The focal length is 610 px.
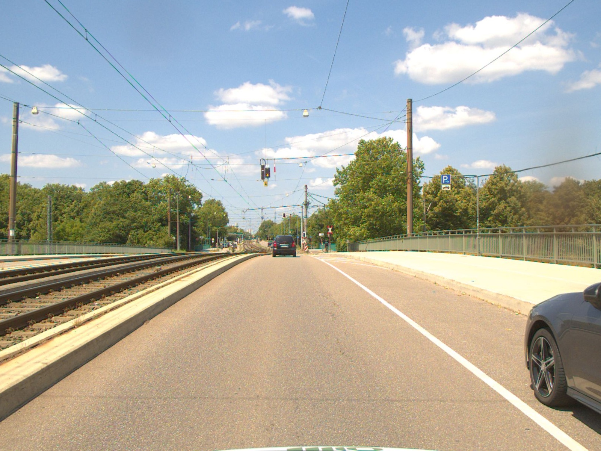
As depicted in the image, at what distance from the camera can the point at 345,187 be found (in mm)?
79154

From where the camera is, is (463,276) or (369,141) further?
(369,141)

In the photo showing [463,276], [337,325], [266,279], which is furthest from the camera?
[266,279]

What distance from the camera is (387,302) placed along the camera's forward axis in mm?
12476

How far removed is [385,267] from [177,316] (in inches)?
636

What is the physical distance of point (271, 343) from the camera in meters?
7.97

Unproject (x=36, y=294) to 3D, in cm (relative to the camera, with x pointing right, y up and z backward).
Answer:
(-532, -133, -1228)

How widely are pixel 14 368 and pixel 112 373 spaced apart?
1.01 metres

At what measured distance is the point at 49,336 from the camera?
7220mm

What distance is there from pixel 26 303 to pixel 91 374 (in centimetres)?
600

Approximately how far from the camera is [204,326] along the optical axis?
9.24m

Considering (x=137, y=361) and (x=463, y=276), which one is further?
(x=463, y=276)

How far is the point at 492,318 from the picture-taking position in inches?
410

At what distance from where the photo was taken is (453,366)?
671 centimetres

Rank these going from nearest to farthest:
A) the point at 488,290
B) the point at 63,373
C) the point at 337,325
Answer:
the point at 63,373 → the point at 337,325 → the point at 488,290

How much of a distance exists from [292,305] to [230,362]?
16.3ft

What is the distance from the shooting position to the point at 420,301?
41.9 feet

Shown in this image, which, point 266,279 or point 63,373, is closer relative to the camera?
point 63,373

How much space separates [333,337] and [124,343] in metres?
2.79

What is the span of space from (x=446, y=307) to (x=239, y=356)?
571 centimetres

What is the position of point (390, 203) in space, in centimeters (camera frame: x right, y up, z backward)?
(1105, 259, -7439)

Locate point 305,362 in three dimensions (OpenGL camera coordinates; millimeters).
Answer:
(61, -1490, -6957)

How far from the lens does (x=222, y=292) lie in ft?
47.1
